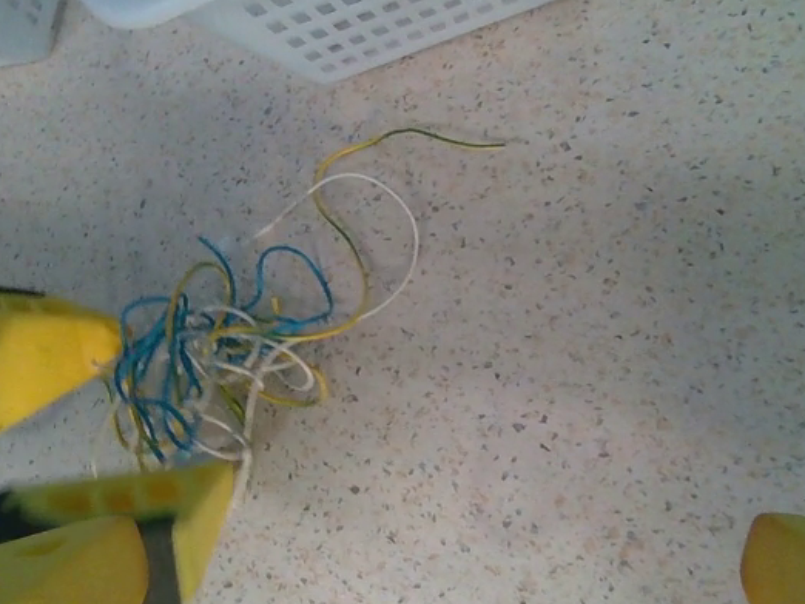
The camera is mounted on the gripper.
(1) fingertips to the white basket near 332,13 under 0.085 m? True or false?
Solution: false
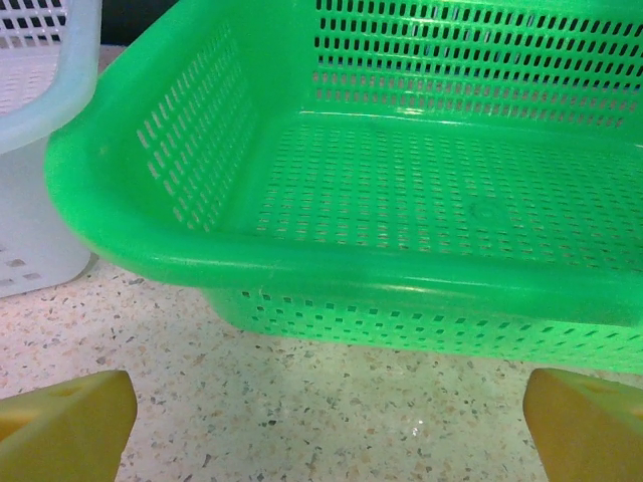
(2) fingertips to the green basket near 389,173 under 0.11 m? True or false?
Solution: false
